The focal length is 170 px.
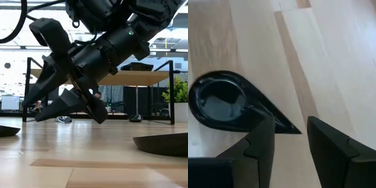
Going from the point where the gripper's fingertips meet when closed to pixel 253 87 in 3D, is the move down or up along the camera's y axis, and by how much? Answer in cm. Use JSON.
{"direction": "up", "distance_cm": 2.6}

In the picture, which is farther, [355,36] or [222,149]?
[355,36]

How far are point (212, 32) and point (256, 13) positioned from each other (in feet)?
0.165

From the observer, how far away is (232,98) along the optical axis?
0.141 meters

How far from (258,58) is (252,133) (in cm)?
10.3

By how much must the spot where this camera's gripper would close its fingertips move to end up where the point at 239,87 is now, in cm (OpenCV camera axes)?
(-4.2, -2.6, 3.3)

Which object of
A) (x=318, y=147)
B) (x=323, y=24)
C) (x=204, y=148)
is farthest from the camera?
(x=323, y=24)

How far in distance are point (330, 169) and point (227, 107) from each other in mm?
97

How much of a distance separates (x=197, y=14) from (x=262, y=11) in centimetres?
6.8

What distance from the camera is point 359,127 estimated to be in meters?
0.159

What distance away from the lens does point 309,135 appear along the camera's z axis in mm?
102

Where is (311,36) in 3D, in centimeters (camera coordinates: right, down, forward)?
(3.2, -6.1, 18.0)

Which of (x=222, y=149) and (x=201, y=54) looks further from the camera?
(x=201, y=54)

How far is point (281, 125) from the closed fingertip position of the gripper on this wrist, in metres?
0.021

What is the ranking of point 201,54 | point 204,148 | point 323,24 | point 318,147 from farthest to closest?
1. point 323,24
2. point 201,54
3. point 204,148
4. point 318,147

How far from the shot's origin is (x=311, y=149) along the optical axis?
0.321ft

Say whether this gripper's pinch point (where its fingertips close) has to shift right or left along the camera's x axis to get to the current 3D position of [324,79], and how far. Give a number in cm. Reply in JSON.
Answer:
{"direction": "right", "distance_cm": 3.5}

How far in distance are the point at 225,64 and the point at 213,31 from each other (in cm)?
3.9

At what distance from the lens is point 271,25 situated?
178 mm

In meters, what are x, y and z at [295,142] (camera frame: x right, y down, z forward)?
(0.012, 0.043, 0.148)

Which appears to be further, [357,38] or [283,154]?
[357,38]

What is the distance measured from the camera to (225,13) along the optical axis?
0.175 meters

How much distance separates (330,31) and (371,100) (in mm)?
85

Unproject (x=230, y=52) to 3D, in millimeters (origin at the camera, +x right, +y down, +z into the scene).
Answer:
(-50, -41, 164)

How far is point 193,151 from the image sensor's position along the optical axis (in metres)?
0.136

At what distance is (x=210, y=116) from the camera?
0.137 m

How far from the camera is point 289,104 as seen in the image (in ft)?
0.515
